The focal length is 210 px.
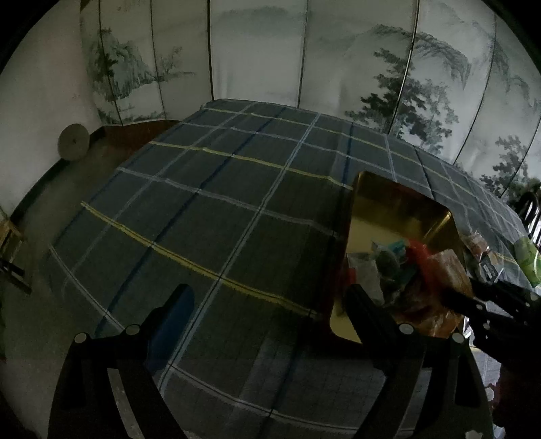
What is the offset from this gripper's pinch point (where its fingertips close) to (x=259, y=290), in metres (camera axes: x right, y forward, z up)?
(-0.010, 0.079, -0.029)

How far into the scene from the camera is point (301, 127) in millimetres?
468

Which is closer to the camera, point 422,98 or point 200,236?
point 200,236

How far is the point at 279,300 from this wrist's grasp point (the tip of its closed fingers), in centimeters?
8.3

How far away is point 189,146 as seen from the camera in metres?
0.391

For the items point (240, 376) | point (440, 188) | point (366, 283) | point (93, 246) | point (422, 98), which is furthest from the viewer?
point (422, 98)

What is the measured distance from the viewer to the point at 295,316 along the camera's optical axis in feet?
0.635

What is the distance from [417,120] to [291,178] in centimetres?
94.2

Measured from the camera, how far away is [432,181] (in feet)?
1.232

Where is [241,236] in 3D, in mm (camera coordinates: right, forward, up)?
(-35, 253, -8)

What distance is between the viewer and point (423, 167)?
0.412 meters

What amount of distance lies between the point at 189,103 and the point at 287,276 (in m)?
1.347

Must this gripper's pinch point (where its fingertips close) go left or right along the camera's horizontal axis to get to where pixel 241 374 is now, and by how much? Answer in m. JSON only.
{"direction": "left", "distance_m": 0.025}

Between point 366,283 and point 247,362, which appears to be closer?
point 247,362

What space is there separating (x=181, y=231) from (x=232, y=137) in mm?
263

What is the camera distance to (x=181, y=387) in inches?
5.47

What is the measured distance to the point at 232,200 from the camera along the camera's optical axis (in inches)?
11.49

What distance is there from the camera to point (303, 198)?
0.300m

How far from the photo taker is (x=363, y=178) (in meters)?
0.279

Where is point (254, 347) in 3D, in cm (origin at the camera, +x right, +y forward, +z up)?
(-1.4, 17.2, -11.1)

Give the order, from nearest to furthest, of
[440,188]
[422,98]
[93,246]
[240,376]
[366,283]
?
[240,376] → [366,283] → [93,246] → [440,188] → [422,98]

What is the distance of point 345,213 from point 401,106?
0.898m

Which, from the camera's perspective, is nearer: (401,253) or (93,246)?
(401,253)

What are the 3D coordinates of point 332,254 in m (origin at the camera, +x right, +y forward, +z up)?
(0.076, 0.242, -0.030)

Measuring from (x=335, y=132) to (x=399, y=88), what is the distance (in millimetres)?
639

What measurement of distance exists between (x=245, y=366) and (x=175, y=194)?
25.8 cm

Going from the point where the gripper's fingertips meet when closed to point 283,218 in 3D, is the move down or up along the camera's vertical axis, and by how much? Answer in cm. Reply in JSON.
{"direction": "up", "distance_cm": 4.9}
